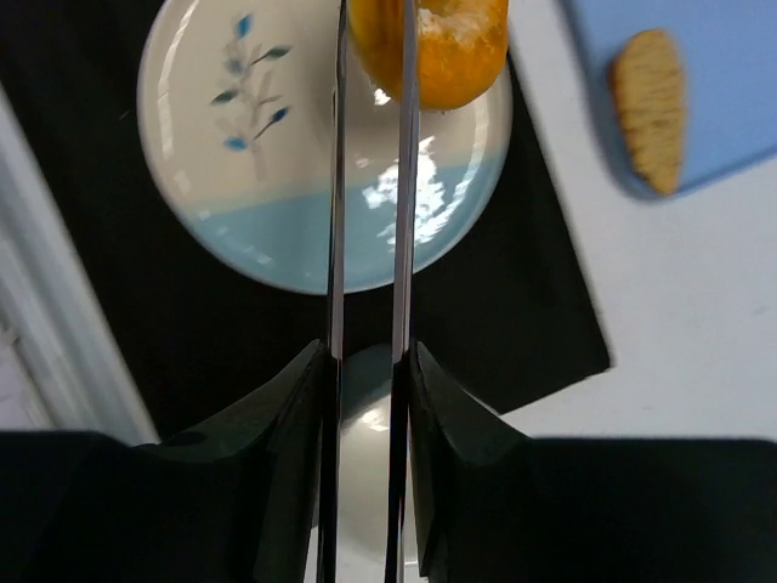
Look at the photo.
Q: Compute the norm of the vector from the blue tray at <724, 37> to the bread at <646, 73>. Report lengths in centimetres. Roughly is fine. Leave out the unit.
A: 9
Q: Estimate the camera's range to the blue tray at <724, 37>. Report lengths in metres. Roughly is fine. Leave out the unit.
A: 0.32
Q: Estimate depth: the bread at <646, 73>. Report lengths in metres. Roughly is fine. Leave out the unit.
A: 0.29
